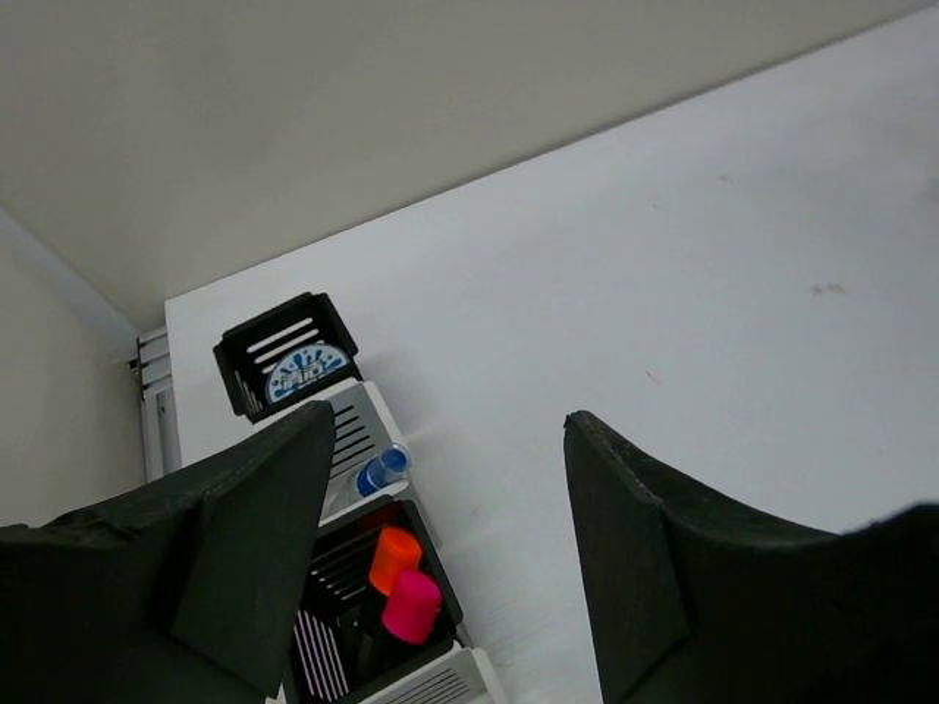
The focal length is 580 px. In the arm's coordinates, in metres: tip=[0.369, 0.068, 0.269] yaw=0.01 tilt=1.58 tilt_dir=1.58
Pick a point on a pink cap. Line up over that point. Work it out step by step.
Pink cap: at (413, 607)
Spot straight below the gripper: (532, 656)
Gap right in the image ≈ -0.051 m
Gap up in the image ≈ 0.004 m
Image right, in the arm's axes = (cos(yaw), sin(yaw)) = (cos(0.01), sin(0.01)) = (1.000, 0.010)
Image up, in the arm's axes = (-sin(yaw), cos(yaw)) = (-0.010, 1.000)
Move = gap right × image right + gap up × image up = -0.051 × (1.000, 0.010) + 0.004 × (-0.010, 1.000) = (-0.051, 0.003) m
Target = tip + move = (0.369, 0.068) + (-0.051, 0.003) = (0.318, 0.071) m
Length of the move = √((-0.051)² + 0.003²) = 0.051 m
Lined up before moving (within 0.02 m)? 0.051 ≥ 0.02, so no
